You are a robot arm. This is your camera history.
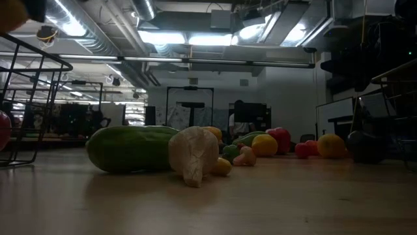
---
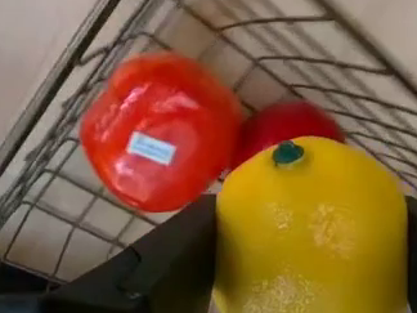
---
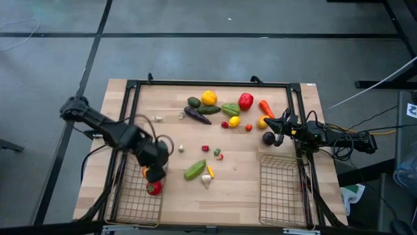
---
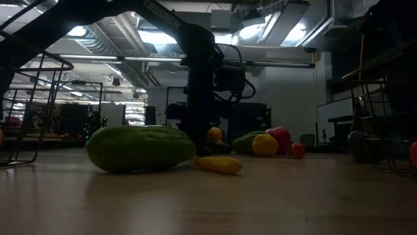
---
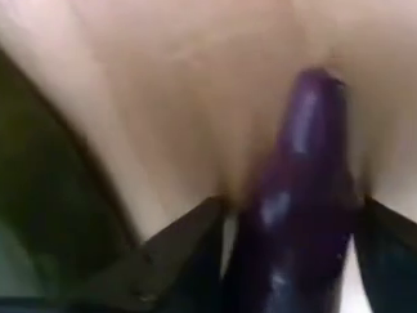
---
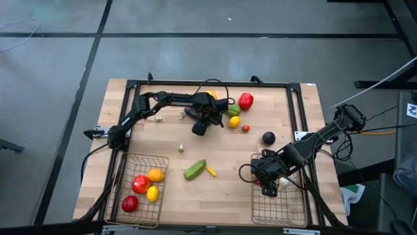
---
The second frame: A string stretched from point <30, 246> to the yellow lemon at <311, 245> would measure 10.0 in.
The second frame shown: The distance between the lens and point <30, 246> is 11.5 in.
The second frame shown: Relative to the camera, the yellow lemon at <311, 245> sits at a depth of 3.3 in.
